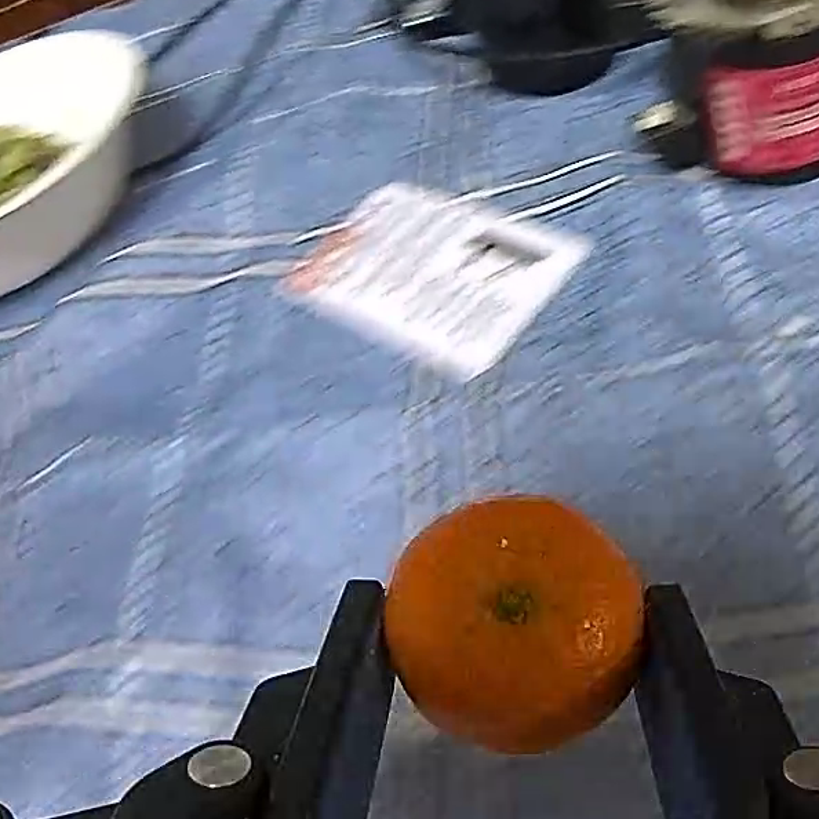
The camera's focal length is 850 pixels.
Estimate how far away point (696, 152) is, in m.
0.245
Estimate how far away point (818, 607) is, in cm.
16.1
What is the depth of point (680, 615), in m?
0.107
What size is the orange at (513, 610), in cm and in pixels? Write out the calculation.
Actual size ≈ 3.5 cm
Edge pixels: (513, 497), (513, 753)
Size in pixels = 753 − 497 = 256 px
